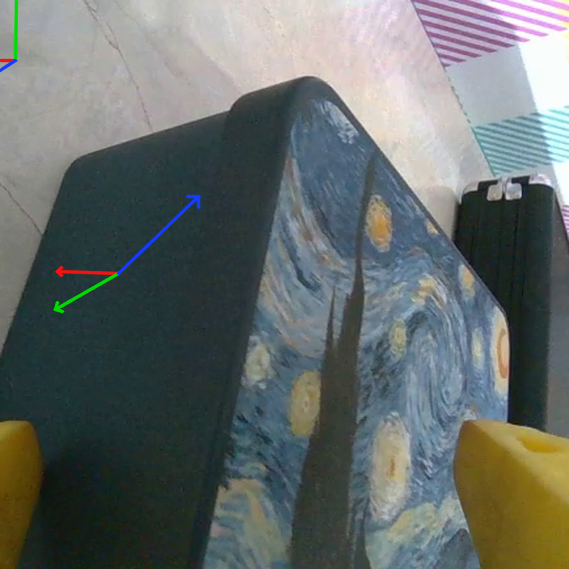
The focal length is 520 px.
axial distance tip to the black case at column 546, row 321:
21.0 cm
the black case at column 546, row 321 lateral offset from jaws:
right 19.7 cm
